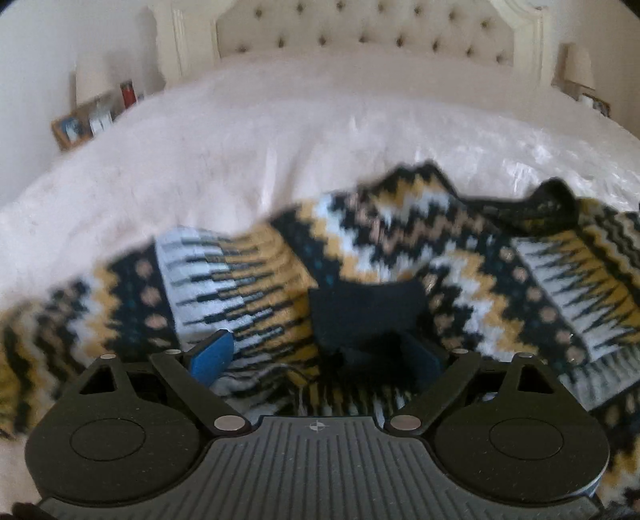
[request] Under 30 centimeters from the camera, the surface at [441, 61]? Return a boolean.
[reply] False
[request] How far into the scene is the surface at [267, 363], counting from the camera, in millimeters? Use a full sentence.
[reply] From the viewpoint of this photo, the surface at [267, 363] is 135 millimeters away.
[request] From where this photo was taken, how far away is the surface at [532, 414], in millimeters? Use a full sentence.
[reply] The range from the camera to the surface at [532, 414] is 53 millimeters.
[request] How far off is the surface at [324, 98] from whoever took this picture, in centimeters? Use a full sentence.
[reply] The distance between the lens and the surface at [324, 98] is 48.6 centimeters.
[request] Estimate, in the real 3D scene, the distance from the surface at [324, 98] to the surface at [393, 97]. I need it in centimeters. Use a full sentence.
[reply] The Euclidean distance from the surface at [324, 98] to the surface at [393, 97] measures 13.2 centimeters.
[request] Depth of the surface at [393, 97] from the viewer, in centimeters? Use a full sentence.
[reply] The surface at [393, 97] lies at roughly 48.5 centimeters from the camera.
